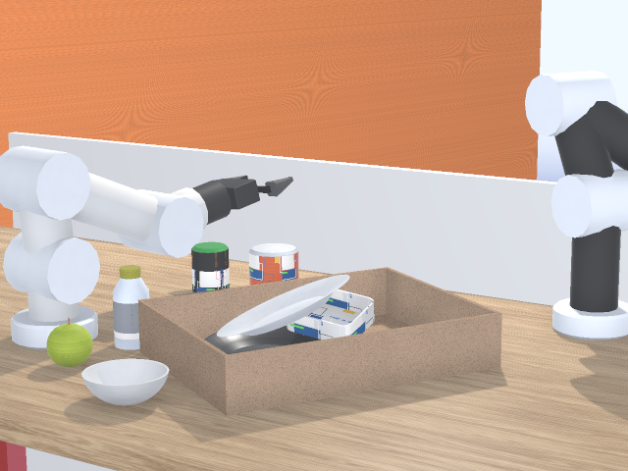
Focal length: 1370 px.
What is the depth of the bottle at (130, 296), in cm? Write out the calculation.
Real span ≈ 11.9 cm
Edges: (130, 265), (130, 349)
Span in pixels = 349 − 265 = 84 px
Distance = focal length × real span / span in pixels = 1370 × 11.9 / 84 = 194.1 cm
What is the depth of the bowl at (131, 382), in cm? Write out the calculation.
Real span ≈ 9.7 cm
Edges: (84, 382), (164, 382)
Span in pixels = 164 − 84 = 80 px
Distance = focal length × real span / span in pixels = 1370 × 9.7 / 80 = 166.1 cm
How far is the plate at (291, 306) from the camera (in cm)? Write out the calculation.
Real span ≈ 17.5 cm
Edges: (224, 336), (346, 282)
Span in pixels = √((346 − 224)² + (336 − 282)²) = 133 px
Distance = focal length × real span / span in pixels = 1370 × 17.5 / 133 = 180.3 cm
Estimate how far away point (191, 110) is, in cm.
542.9
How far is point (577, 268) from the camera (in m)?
1.962
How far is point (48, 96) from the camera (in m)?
4.951
